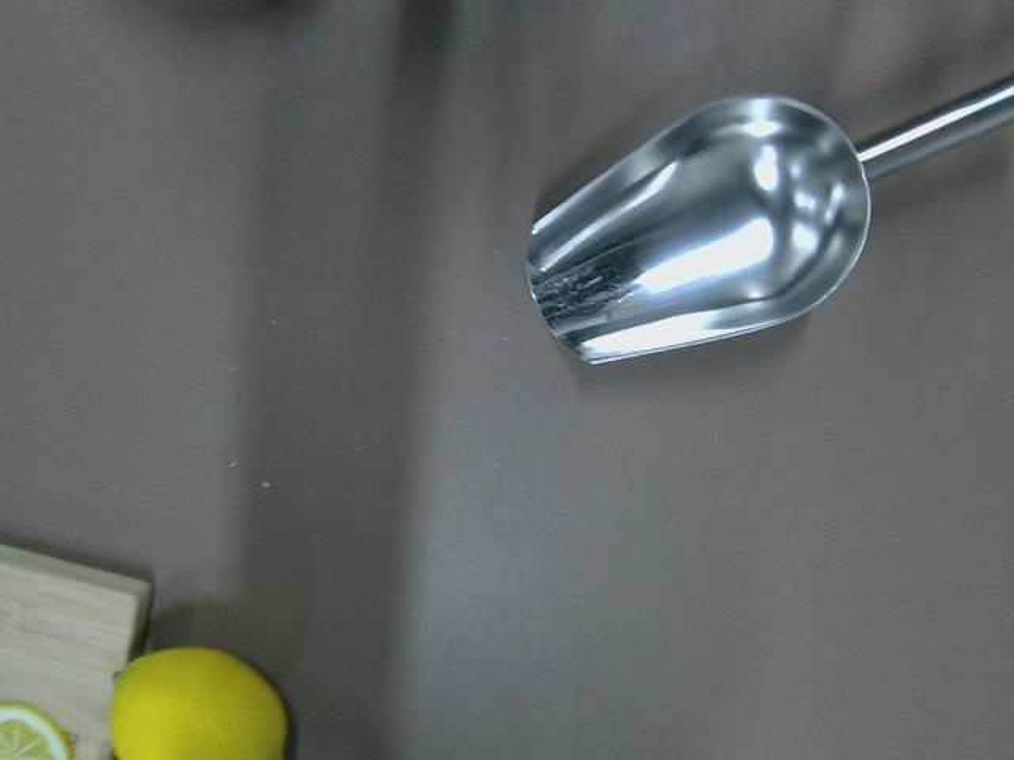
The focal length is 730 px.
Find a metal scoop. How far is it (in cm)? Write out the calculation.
Position in the image: (731, 222)
Endpoints: (720, 101), (833, 288)
Apparent span = sqrt((833 - 720)**2 + (288 - 101)**2) = 218 px
Real span ~ 9.2 cm
Depth = focal length * real span / apparent span = 730 * 9.2 / 218 = 30.8 cm
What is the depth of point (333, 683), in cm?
39.0
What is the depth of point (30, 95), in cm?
35.2
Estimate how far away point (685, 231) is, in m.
0.325
